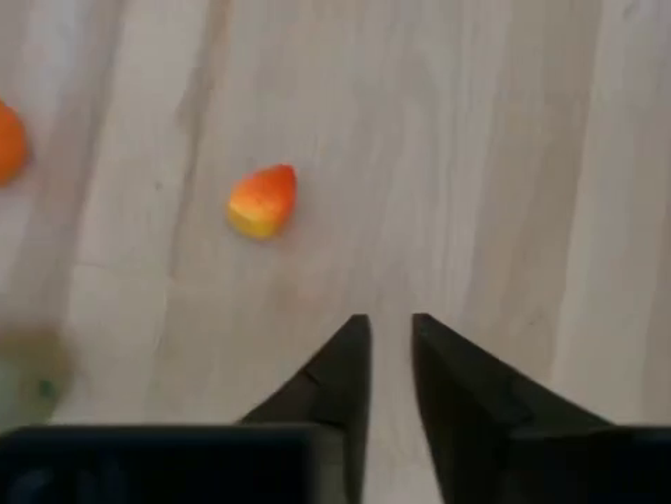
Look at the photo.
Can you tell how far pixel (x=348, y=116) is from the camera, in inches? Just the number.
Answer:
8.6
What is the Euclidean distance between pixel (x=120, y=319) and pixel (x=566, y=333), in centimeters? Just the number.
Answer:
21.2
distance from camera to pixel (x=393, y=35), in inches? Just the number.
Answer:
8.7
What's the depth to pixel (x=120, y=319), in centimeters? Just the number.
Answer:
21.1
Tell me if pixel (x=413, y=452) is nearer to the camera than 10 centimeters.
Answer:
no
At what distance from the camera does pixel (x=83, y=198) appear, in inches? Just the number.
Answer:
8.4
